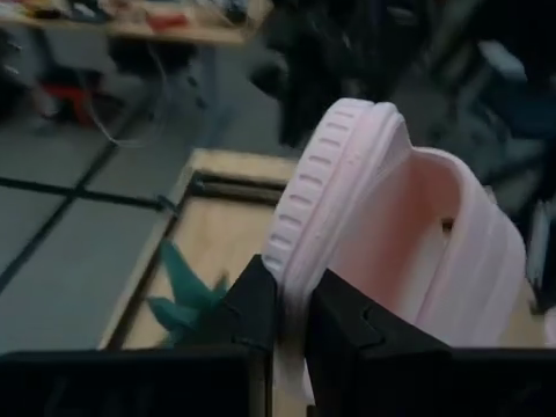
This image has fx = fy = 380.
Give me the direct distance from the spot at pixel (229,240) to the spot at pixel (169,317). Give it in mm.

364 mm

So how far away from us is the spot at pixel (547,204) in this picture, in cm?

81.4 cm

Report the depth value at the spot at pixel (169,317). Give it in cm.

48.3 cm

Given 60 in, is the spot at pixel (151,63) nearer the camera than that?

no

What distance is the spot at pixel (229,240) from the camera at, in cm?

83.9 cm

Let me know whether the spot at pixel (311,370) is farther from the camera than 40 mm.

yes

